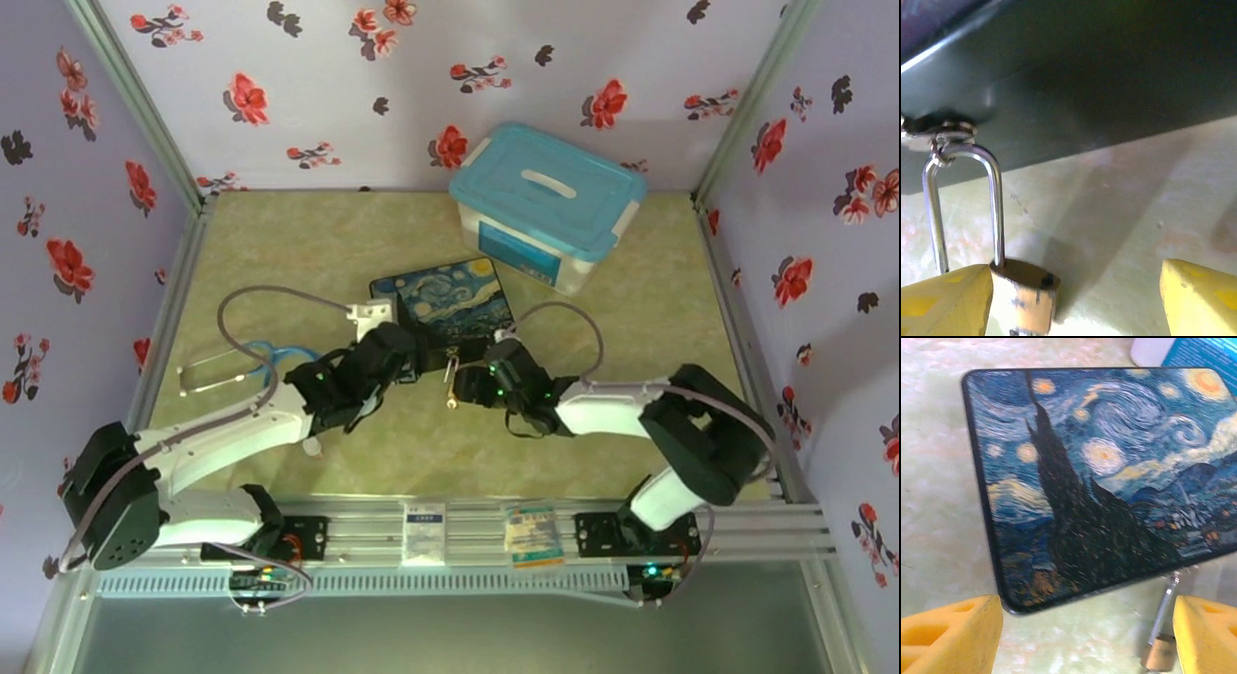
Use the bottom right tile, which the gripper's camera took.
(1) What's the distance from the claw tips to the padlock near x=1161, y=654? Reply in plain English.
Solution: 16.8cm in a straight line.
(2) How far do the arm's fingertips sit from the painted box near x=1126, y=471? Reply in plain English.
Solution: About 11.9cm from the painted box near x=1126, y=471.
